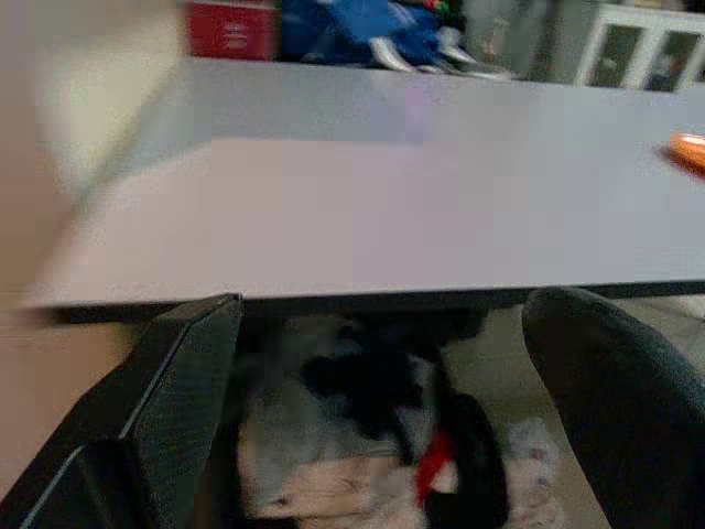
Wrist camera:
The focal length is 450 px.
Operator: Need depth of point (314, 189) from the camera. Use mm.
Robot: 372 millimeters
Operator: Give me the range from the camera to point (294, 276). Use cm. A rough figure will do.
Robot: 27 centimeters
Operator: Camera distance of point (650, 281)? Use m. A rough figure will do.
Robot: 0.29 meters
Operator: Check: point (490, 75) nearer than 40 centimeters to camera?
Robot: no
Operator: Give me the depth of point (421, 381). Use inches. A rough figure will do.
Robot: 32 inches
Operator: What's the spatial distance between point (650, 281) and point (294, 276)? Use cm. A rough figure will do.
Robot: 23 centimeters
